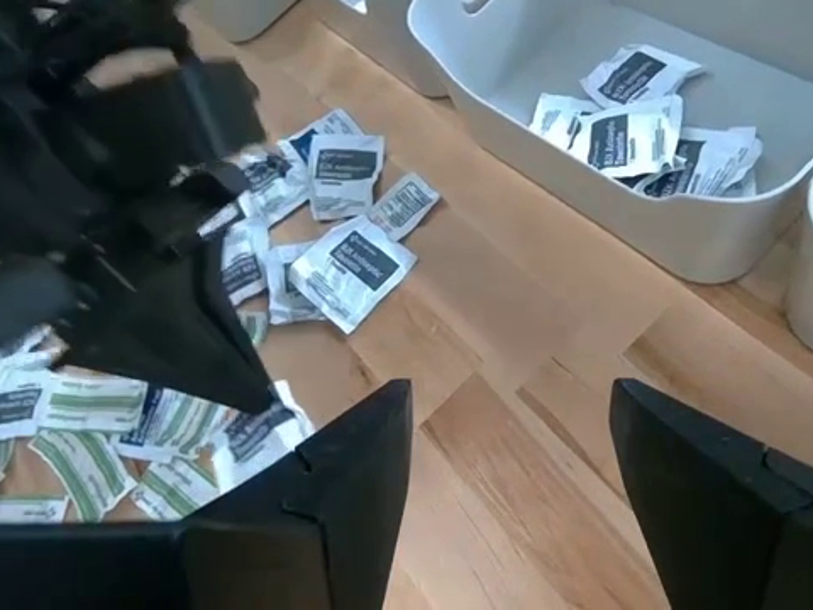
Query: Reading this photo left to right like a line of text, which comes first, the green-and-white strip sachet at (x=78, y=456) or the white sachet at (x=644, y=75)?
Result: the green-and-white strip sachet
Query: Which of the green-and-white strip sachet at (x=78, y=456) or the white sachet at (x=644, y=75) could be slid right, as the camera sees it, without getting any closer to the other?
Result: the white sachet
Query: After applying np.flipud to the image, which would appear higher, the white sachet at (x=644, y=75) or the green-and-white strip sachet at (x=78, y=456)?
Result: the green-and-white strip sachet
Query: In pixel coordinates where y counts downward from the top row, which of the green-and-white strip sachet at (x=78, y=456) or the white sachet at (x=644, y=75) has the larger y value?
Result: the green-and-white strip sachet
